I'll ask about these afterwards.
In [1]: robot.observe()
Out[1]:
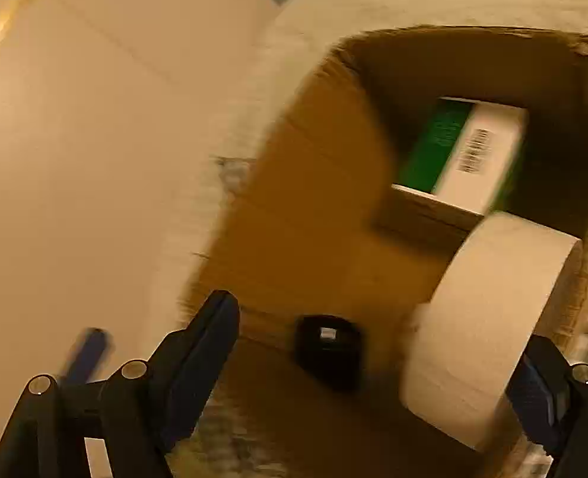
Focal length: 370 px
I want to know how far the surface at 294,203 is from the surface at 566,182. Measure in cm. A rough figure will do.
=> 22 cm
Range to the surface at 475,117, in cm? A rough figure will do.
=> 23 cm
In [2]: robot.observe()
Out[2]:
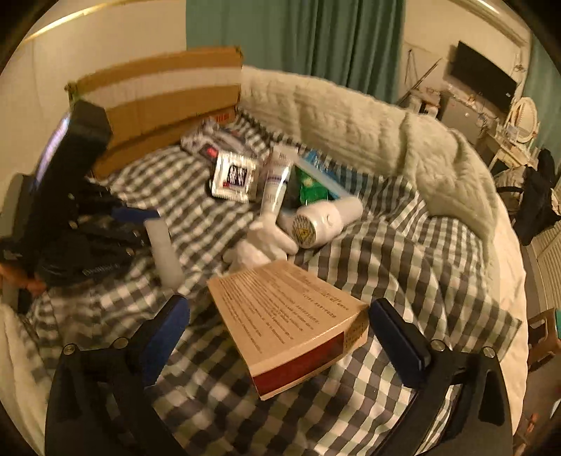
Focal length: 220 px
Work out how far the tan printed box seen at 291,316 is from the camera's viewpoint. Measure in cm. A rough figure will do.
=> 11 cm
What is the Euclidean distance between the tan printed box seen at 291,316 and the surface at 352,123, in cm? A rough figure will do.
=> 33 cm
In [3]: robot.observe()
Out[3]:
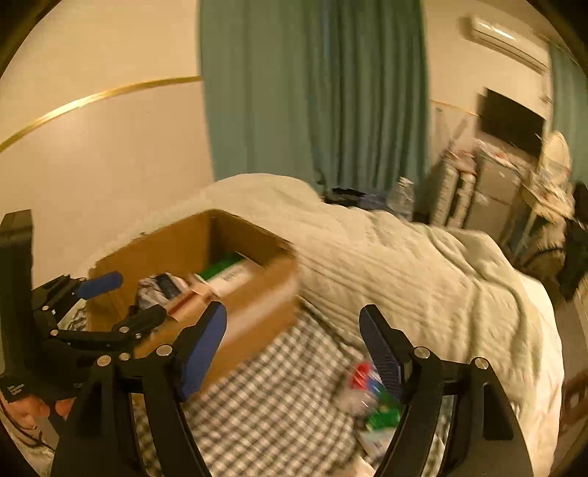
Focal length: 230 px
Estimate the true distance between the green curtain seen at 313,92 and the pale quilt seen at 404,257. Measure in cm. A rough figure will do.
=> 162 cm
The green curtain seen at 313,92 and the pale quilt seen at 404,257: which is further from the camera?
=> The green curtain
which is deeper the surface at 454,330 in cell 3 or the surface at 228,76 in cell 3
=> The surface at 228,76 in cell 3
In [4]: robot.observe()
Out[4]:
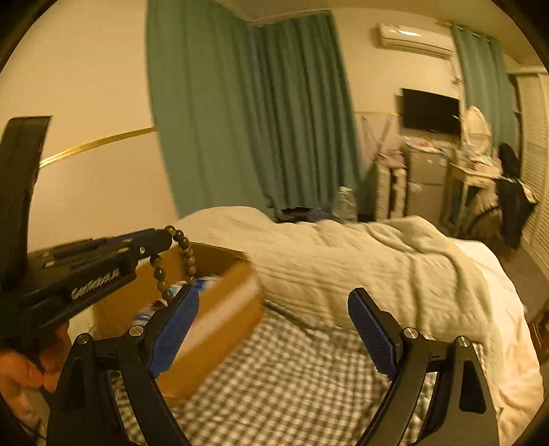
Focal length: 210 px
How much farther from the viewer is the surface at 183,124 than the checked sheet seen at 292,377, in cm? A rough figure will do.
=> 67 cm
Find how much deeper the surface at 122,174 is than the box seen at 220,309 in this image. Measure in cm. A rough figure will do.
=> 37 cm
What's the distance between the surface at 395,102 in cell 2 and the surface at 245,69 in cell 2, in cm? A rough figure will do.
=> 188 cm
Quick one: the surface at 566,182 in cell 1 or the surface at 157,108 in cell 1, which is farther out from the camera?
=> The surface at 157,108 in cell 1
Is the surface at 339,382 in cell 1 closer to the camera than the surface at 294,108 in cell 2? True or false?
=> True
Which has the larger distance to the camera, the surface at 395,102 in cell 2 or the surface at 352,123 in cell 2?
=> The surface at 395,102 in cell 2
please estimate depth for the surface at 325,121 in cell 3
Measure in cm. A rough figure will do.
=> 178 cm
